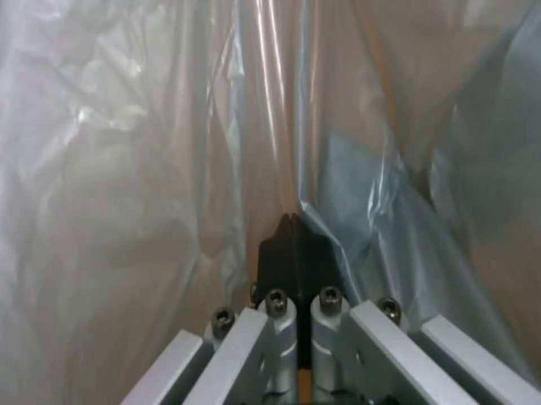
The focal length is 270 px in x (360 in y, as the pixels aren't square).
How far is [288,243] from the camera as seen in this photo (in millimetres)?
124
